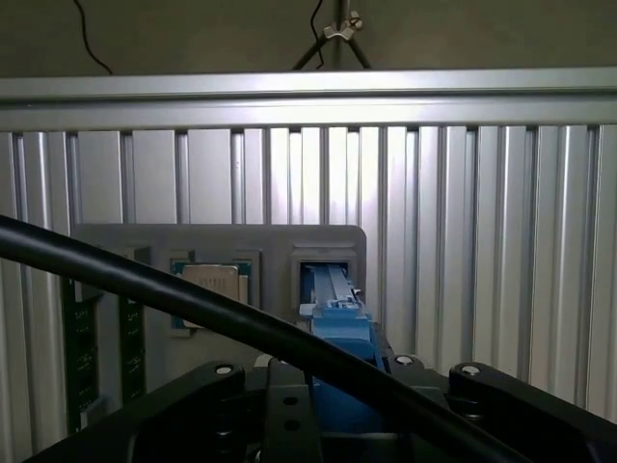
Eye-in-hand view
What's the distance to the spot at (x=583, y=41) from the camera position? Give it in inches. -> Roughly 42.8 in.
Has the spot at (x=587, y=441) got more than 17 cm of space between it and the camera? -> no
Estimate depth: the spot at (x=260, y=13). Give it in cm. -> It's about 109.3 cm away.
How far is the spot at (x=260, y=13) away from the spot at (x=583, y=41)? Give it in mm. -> Roughly 939 mm in a straight line.
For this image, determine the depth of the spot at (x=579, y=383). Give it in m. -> It's 0.265 m away.
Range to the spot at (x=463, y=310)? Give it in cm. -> Estimated at 26.5 cm.
